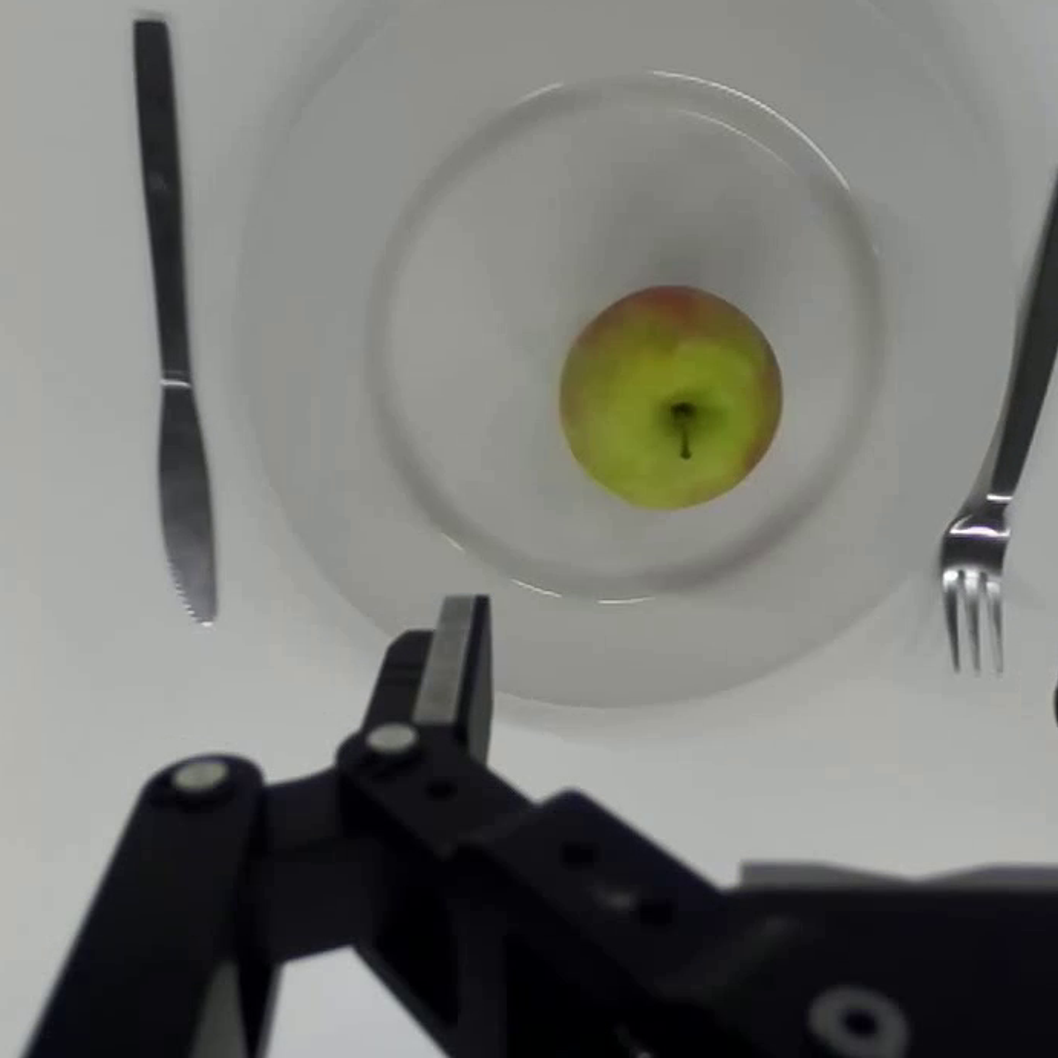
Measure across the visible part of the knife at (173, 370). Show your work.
Actual span ~ 20.2 cm
Edge pixels: (142, 19), (196, 618)
Span in pixels = sqrt((196 - 142)**2 + (618 - 19)**2) = 601 px
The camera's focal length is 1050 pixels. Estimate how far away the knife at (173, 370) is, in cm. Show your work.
Distance from the camera = focal length * actual span / span in pixels = 1050 * 20.2 / 601 = 35.3 cm
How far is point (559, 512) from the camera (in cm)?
37.9
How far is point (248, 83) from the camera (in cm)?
33.4
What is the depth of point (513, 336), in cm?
36.0
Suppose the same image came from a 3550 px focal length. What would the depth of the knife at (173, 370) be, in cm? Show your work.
Distance from the camera = focal length * actual span / span in pixels = 3550 * 20.2 / 601 = 119.3 cm
